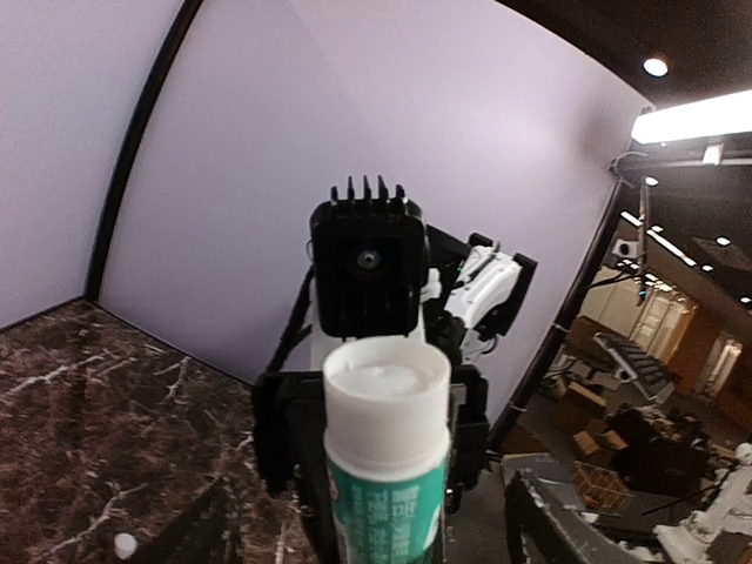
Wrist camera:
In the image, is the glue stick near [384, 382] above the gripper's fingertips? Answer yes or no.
Yes
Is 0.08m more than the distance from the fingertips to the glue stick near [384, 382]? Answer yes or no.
Yes
